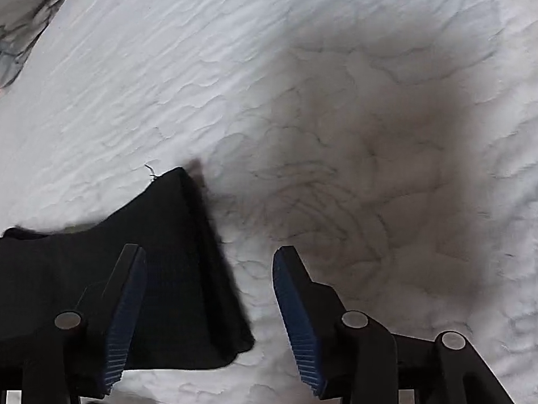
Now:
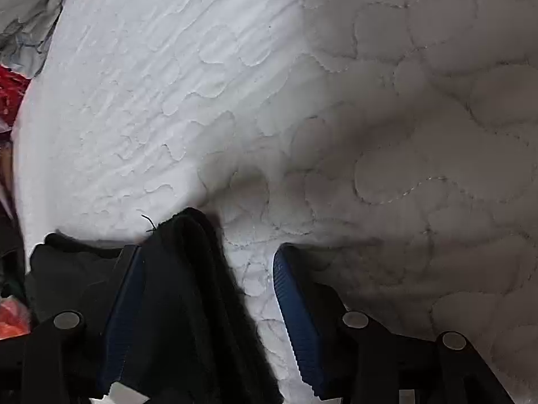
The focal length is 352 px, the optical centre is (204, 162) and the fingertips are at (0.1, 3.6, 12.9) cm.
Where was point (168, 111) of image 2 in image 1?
[163, 100]
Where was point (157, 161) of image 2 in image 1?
[146, 142]
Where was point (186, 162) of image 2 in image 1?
[176, 137]
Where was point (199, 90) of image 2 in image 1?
[195, 81]
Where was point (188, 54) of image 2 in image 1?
[188, 55]
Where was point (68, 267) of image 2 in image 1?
[39, 254]
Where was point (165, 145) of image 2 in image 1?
[156, 128]
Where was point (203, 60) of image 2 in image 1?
[202, 59]
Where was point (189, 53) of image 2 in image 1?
[189, 55]
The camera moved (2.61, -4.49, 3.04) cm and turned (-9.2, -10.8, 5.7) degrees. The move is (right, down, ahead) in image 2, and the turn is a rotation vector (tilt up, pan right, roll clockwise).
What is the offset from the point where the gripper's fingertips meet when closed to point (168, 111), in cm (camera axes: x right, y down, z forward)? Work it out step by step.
Same point in image 1: (163, 100)
Lens distortion: small
Corrected for the turn = (163, 100) rotated by (9.2, 10.8, -5.7) degrees = (220, 41)
Shift in y = 41 - 111 = -70 px
Pixels from centre = 41 - 162 = -121 px
Depth = (focal length * move down - pixels from centre * move ahead) / shift = (352 * (-4.49) - (-121) * 3.04) / (-70) = (-1580.48 - (-367.84)) / (-70) = -1212.64 / (-70) = 17.3 cm
Right of the camera = (x - centre x) * depth / focal length = (168 - 204) * 17.3 / 352 = -1.8 cm
Down from the camera = (y - centre y) * depth / focal length = (111 - 162) * 17.3 / 352 = -2.5 cm
From the fingertips = (right, down, depth) - fingertips = (-1.8, -2.5, 17.3) - (0.1, 3.6, 12.9) = (-1.9, -6.1, 4.4) cm
Between the fingers? no
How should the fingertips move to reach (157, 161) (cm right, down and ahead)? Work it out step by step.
Same point in image 1: (146, 142)
Lens distortion: small
Corrected for the turn = (146, 142) rotated by (9.2, 10.8, -5.7) degrees = (208, 88)
Shift in y = 88 - 161 = -73 px
Pixels from centre = 88 - 162 = -74 px
Depth = (focal length * move down - pixels from centre * move ahead) / shift = (352 * (-4.49) - (-74) * 3.04) / (-73) = (-1580.48 - (-224.96)) / (-73) = -1355.52 / (-73) = 18.6 cm
Right of the camera = (x - centre x) * depth / focal length = (157 - 204) * 18.6 / 352 = -2.5 cm
Down from the camera = (y - centre y) * depth / focal length = (161 - 162) * 18.6 / 352 = -0.1 cm
From the fingertips = (right, down, depth) - fingertips = (-2.5, -0.1, 18.6) - (0.1, 3.6, 12.9) = (-2.6, -3.7, 5.7) cm
Between the fingers? no
